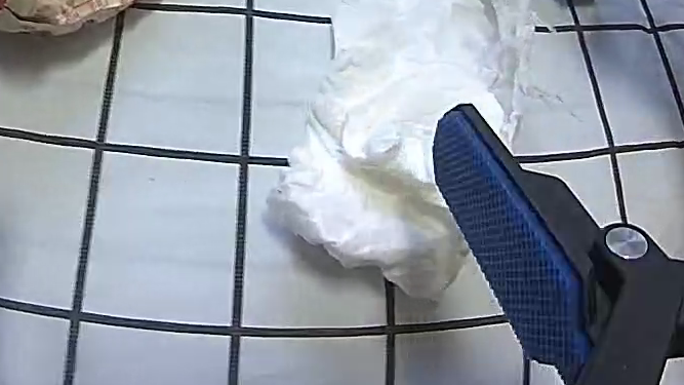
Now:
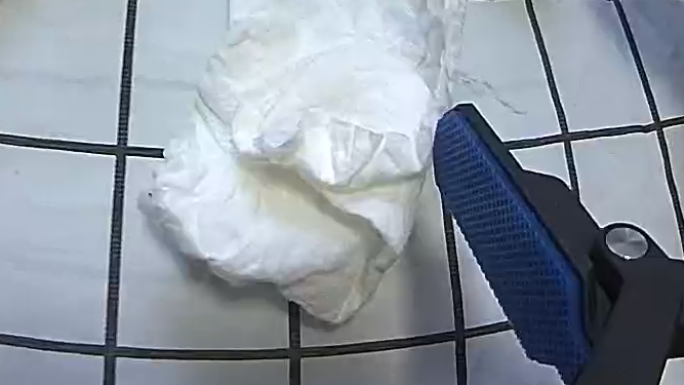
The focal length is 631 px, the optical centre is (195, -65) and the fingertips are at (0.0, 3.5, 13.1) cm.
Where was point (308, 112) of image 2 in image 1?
[404, 125]
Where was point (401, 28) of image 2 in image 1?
[477, 56]
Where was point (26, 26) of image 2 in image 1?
[155, 52]
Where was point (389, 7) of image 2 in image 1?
[466, 38]
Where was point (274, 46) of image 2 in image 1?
[373, 71]
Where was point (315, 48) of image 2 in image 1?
[407, 72]
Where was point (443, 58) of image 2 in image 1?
[516, 77]
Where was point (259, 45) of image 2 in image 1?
[361, 70]
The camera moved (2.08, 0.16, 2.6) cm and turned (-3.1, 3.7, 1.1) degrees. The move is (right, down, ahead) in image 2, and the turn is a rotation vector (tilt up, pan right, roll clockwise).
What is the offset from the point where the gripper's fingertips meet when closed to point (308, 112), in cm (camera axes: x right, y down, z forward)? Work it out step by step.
Same point in image 1: (404, 125)
Lens distortion: too large to triangulate
Depth by eye ≈ 12.5 cm
Right of the camera ≈ 2.3 cm
Down from the camera ≈ 3.7 cm
From the fingertips = (right, down, depth) - fingertips = (2.3, 3.7, 12.5) - (0.0, 3.5, 13.1) = (2.3, 0.2, -0.6) cm
Between the fingers? maybe
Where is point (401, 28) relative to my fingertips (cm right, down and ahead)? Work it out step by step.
Same point in image 1: (477, 56)
Lens distortion: too large to triangulate
Depth by eye ≈ 14.4 cm
Right of the camera ≈ 4.9 cm
Down from the camera ≈ 2.2 cm
From the fingertips = (right, down, depth) - fingertips = (4.9, 2.2, 14.4) - (0.0, 3.5, 13.1) = (4.9, -1.3, 1.3) cm
Between the fingers? no
